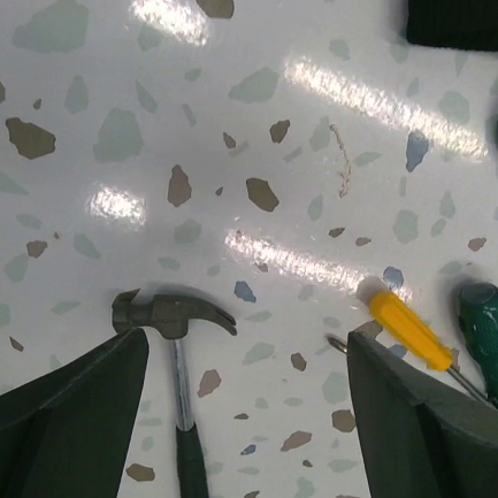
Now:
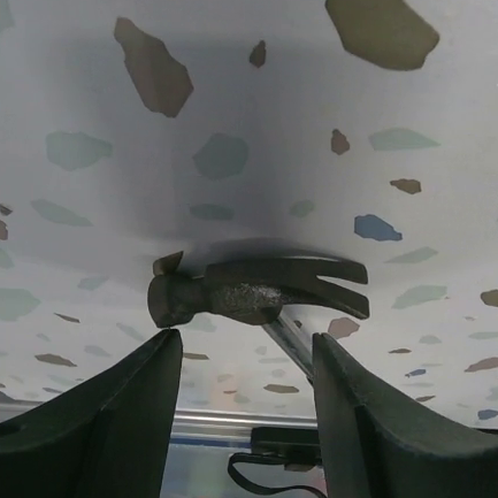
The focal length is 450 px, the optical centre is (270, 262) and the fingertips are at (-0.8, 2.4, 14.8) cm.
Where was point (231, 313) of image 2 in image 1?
[162, 328]
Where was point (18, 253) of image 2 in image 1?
[34, 271]
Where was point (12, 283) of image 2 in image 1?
[4, 297]
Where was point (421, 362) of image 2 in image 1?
[254, 434]
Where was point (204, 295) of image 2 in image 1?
[149, 314]
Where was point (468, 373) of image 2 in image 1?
[283, 453]
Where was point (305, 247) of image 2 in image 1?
[209, 296]
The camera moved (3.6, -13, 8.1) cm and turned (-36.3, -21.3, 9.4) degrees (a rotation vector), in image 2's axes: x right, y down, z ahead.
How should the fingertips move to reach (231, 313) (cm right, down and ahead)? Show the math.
Same point in image 1: (162, 328)
Lens distortion: small
With the camera's turn undone = (162, 328) rotated by (36.3, 21.3, -9.4) degrees = (322, 27)
Shift in y = 27 - 313 = -286 px
Pixels from centre = 27 - 262 = -235 px
Depth = (focal length × move down - pixels from centre × move ahead) / shift = (450 × (-13) - (-235) × 8.1) / (-286) = (-5850 - (-1903.5)) / (-286) = -3946.5 / (-286) = 13.8 cm
Right of the camera = (x - centre x) × depth / focal length = (231 - 270) × 13.8 / 450 = -1.2 cm
Down from the camera = (y - centre y) × depth / focal length = (313 - 262) × 13.8 / 450 = 1.6 cm
Offset = (right, down, depth) - fingertips = (-1.2, 1.6, 13.8) - (-0.8, 2.4, 14.8) = (-0.4, -0.8, -1.0) cm
Between the fingers? maybe
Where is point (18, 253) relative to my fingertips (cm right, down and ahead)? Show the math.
Same point in image 1: (34, 271)
Lens distortion: small
With the camera's turn undone = (34, 271) rotated by (36.3, 21.3, -9.4) degrees = (181, -6)
Shift in y = -6 - 253 = -259 px
Pixels from centre = -6 - 262 = -268 px
Depth = (focal length × move down - pixels from centre × move ahead) / shift = (450 × (-13) - (-268) × 8.1) / (-259) = (-5850 - (-2170.8)) / (-259) = -3679.2 / (-259) = 14.2 cm
Right of the camera = (x - centre x) × depth / focal length = (18 - 270) × 14.2 / 450 = -8.0 cm
Down from the camera = (y - centre y) × depth / focal length = (253 - 262) × 14.2 / 450 = -0.3 cm
Offset = (right, down, depth) - fingertips = (-8.0, -0.3, 14.2) - (-0.8, 2.4, 14.8) = (-7.2, -2.7, -0.6) cm
Between the fingers? no
